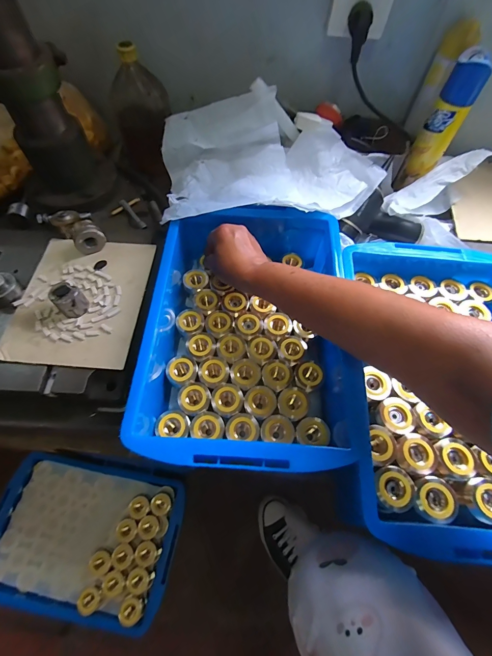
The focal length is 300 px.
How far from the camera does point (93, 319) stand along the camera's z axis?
1.279ft

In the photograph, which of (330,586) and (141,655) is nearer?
(330,586)

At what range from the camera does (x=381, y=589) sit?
268mm

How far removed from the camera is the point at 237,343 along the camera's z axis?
42.1cm

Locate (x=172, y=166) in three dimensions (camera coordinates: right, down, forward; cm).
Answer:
(-12.9, -28.3, 53.1)

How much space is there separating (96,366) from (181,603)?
1.967 ft

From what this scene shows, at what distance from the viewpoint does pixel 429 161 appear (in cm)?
53.2

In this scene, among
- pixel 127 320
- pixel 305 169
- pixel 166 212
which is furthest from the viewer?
pixel 305 169

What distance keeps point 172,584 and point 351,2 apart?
1.09 metres

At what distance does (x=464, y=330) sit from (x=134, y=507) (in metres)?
0.63

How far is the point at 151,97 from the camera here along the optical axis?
0.51 m

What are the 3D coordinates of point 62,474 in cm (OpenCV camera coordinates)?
(-38.6, 31.0, 63.9)

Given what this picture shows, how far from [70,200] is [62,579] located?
668 millimetres

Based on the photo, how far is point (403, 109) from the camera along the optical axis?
0.55 m

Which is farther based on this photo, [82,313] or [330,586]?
[82,313]

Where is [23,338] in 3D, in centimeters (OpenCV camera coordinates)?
(-27.6, 1.4, 37.6)

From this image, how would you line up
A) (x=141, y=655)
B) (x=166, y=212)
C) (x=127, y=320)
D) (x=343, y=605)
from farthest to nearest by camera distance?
(x=141, y=655)
(x=166, y=212)
(x=127, y=320)
(x=343, y=605)

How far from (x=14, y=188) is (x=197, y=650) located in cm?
92.6

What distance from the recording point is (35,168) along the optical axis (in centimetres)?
45.1

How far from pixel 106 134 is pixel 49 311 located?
0.43 metres

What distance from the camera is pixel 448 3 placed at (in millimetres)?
443

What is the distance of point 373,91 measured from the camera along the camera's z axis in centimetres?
54.7

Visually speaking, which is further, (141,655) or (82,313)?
(141,655)
